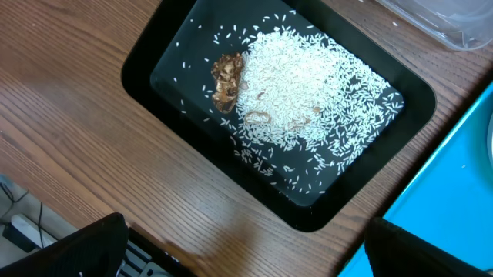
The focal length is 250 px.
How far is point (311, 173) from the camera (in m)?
0.285
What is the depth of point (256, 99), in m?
0.279
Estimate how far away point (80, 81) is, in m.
0.318
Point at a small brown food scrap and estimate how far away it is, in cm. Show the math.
Pixel: (228, 66)
Edge pixels: (219, 110), (230, 55)
Apparent size = sqrt((230 - 219)**2 + (110 - 55)**2) = 56 px
Actual size ~ 5.9 cm
Distance = focal length * actual size / apparent size = 250 * 5.9 / 56 = 26.3 cm
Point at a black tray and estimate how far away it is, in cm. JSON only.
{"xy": [306, 211], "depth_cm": 28.9}
